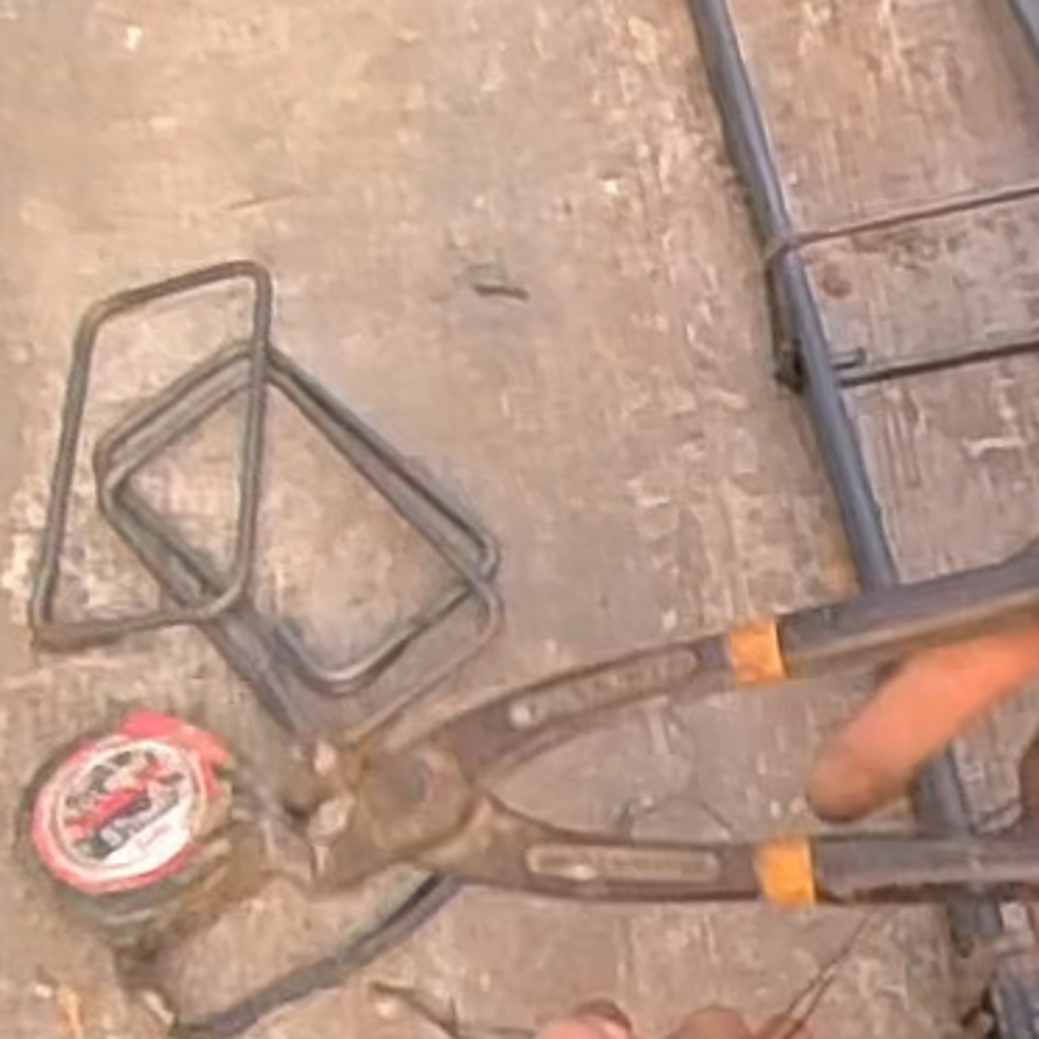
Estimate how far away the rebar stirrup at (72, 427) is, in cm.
64.6
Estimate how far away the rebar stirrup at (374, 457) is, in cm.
62.7
